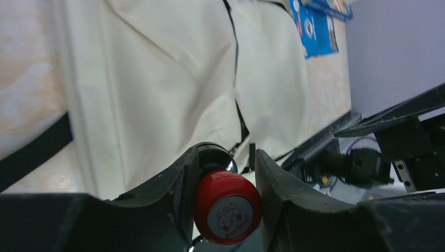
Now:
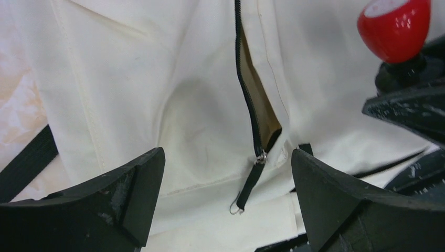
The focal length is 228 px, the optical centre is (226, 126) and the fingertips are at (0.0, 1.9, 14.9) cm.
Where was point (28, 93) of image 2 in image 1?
[34, 83]
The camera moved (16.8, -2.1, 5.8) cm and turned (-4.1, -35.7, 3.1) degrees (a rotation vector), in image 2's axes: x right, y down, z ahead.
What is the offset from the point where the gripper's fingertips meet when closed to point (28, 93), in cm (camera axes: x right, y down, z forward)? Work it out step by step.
Same point in image 1: (34, 83)
Lens distortion: small
With the camera's turn undone = (34, 83) rotated by (4.1, 35.7, -3.1) degrees = (206, 82)
Parallax in x = 206 - 28 = 178 px
Pixels from centre = 206 - 226 = -20 px
Depth = (focal length * move right - pixels from centre * move ahead) / parallax = (228 * 16.8 - (-20) * 5.8) / 178 = (3830.4 - (-116)) / 178 = 3946.4 / 178 = 22.2 cm
Right of the camera: about -19.6 cm
Down from the camera: about -3.3 cm
From the fingertips = (right, down, depth) - fingertips = (-19.6, -3.3, 22.2) - (0.0, 1.9, 14.9) = (-19.6, -5.2, 7.3) cm
Is that point where the fingertips would close? no
